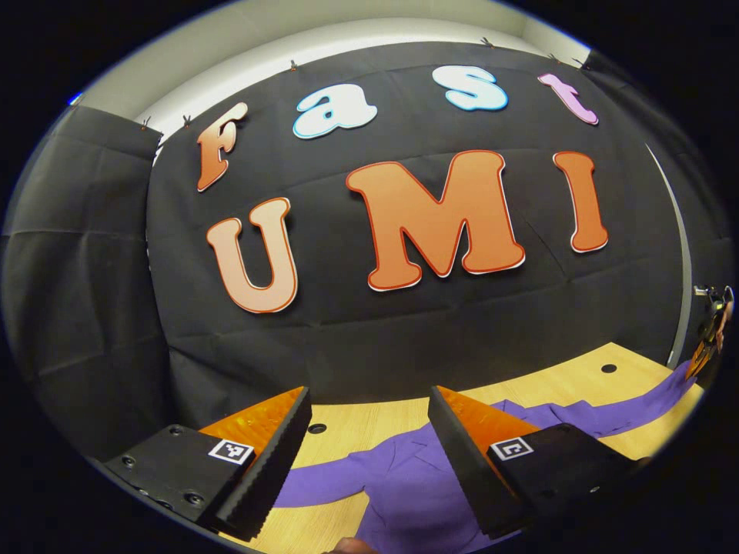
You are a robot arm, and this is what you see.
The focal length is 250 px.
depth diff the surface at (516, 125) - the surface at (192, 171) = -19.9 cm.
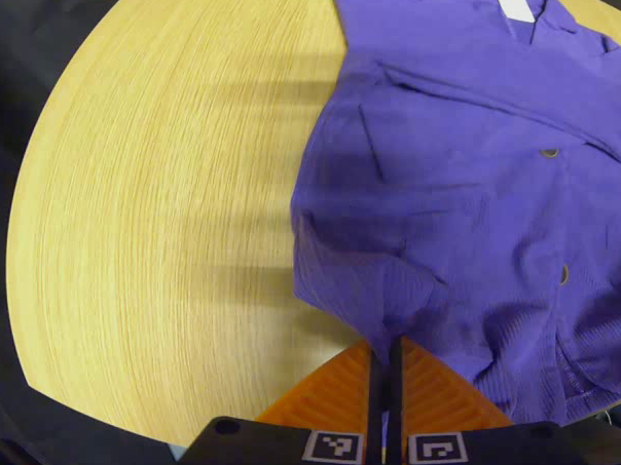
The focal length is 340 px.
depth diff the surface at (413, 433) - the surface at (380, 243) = -15.1 cm.
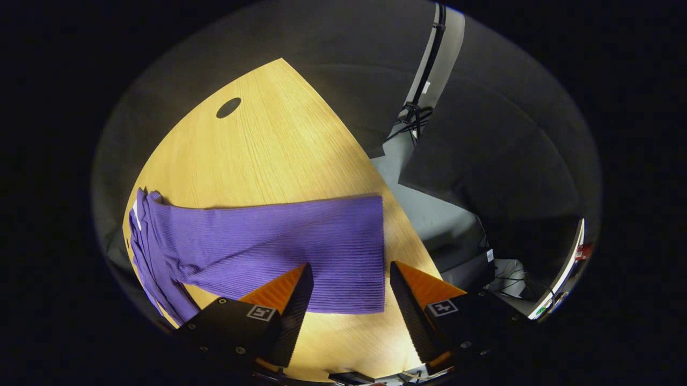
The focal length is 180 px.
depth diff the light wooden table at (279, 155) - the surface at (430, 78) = -20.4 cm.
